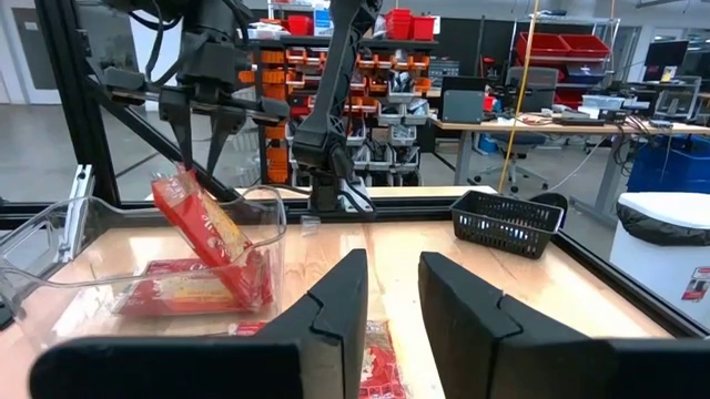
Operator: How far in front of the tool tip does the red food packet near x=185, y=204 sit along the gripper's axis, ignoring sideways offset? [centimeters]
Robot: 23.9 cm
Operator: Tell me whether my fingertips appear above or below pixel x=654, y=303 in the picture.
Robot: above
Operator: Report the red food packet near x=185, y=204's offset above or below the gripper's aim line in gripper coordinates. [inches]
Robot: down by 2.9 in
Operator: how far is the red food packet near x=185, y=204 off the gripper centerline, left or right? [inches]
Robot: left by 7.3 in
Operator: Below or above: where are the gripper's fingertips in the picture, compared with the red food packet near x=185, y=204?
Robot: below
